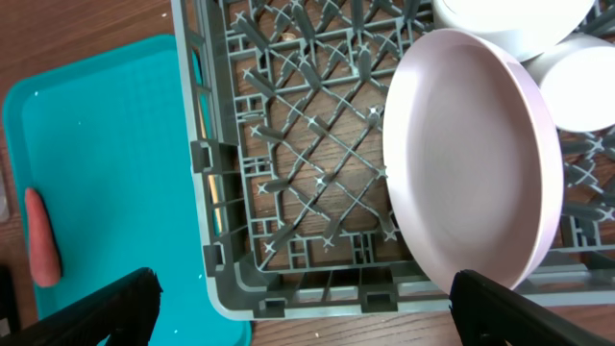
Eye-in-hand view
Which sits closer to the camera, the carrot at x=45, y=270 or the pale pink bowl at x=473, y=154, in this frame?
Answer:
pale pink bowl
